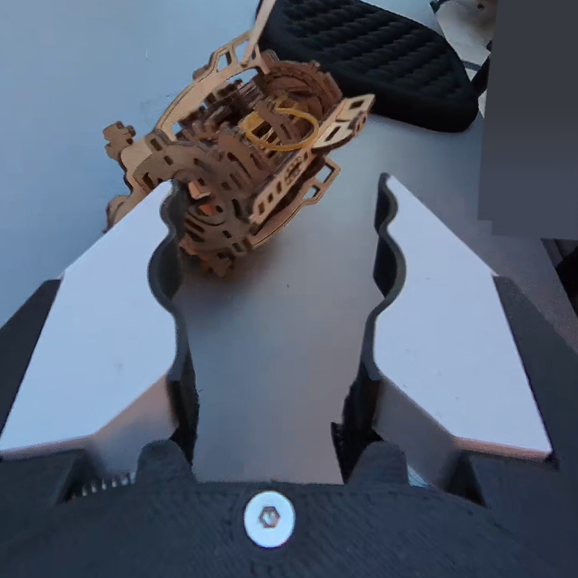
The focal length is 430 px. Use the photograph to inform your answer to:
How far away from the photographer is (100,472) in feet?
0.229

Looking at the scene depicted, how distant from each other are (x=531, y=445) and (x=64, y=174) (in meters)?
0.197

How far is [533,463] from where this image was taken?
0.213 feet

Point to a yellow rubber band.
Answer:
(283, 130)

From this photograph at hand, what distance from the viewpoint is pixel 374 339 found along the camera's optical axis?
0.263 ft

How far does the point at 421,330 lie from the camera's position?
8.2cm

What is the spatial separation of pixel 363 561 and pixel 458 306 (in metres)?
0.049

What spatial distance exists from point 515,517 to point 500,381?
0.020m

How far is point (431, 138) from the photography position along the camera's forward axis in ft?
1.003

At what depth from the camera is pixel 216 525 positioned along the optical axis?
0.181 feet

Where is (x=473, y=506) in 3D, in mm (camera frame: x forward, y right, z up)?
(57, 22, -25)

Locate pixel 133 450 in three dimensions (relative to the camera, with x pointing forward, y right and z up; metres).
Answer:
(0.073, -0.025, -0.024)

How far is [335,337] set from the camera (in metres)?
0.204

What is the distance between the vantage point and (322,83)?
170 millimetres
